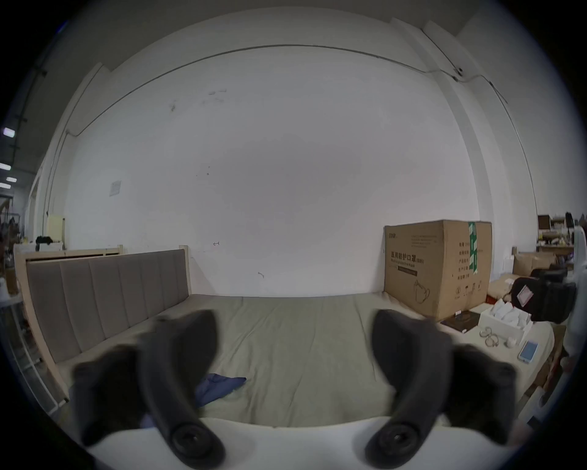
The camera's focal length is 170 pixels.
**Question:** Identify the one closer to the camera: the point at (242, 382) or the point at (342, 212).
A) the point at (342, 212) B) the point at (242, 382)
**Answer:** B) the point at (242, 382)

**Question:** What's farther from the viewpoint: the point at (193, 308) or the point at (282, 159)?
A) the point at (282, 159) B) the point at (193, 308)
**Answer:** A) the point at (282, 159)

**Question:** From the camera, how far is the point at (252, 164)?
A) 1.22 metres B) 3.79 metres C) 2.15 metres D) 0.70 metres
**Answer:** A) 1.22 metres

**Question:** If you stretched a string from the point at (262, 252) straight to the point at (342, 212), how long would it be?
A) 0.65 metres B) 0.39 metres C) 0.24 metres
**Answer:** A) 0.65 metres

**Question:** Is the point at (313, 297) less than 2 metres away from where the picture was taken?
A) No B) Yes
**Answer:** B) Yes

